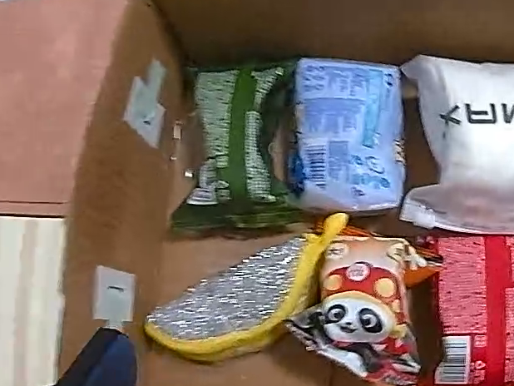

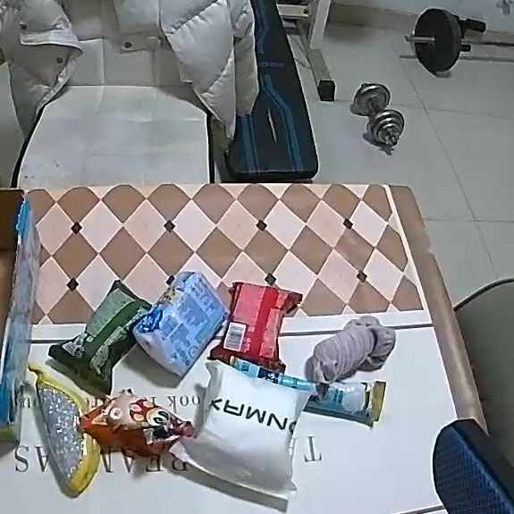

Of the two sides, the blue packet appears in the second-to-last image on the right.
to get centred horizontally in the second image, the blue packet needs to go right.
